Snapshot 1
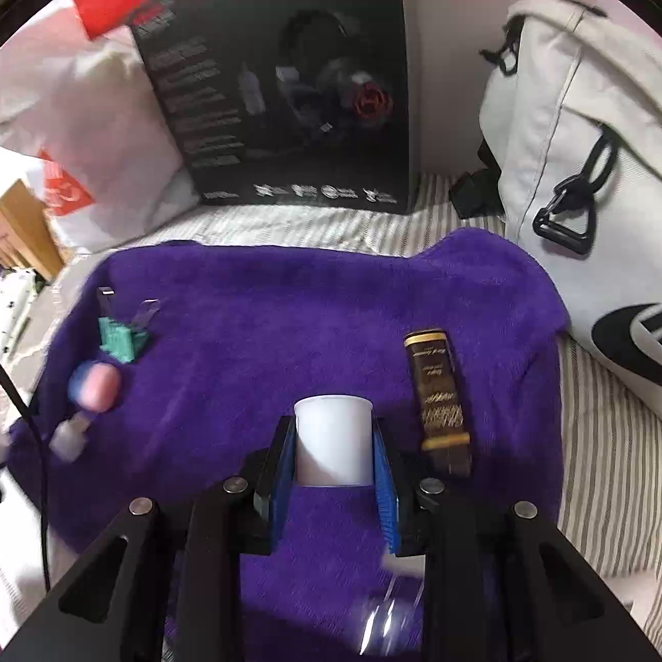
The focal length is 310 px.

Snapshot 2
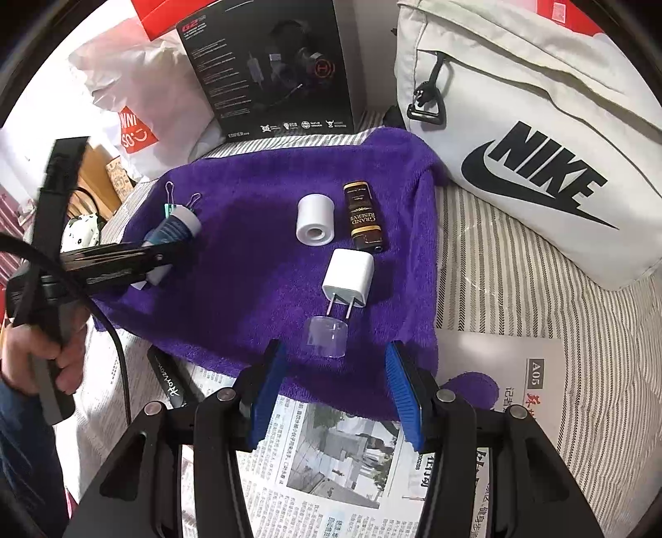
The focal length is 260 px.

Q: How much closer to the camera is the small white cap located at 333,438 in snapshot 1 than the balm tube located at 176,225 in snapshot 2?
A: 9.4 centimeters
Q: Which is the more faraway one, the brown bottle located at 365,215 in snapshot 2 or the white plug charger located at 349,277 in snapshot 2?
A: the brown bottle
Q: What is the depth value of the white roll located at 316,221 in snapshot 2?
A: around 18.2 centimeters
